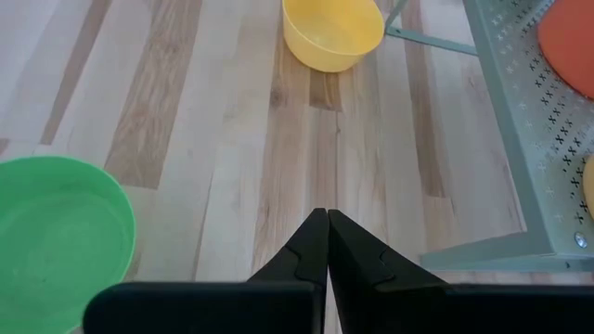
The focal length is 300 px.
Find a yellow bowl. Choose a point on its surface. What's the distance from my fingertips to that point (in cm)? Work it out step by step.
Where the fingertips would meet: pixel (327, 221), depth ≈ 10.9 cm
Yellow bowl: pixel (332, 27), depth ≈ 38.2 cm
Ahead = object depth − fingertip depth = 38.2 − 10.9 = 27.3 cm
Right of the fingertips ≈ 3.3 cm
Down from the fingertips ≈ -20.0 cm
Straight-line distance = √(ahead² + right² + down²) = √(27.3² + 3.3² + (-20.0)²) = 34.0 cm
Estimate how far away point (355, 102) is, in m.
0.353
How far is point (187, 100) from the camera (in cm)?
29.8
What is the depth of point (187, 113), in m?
0.293
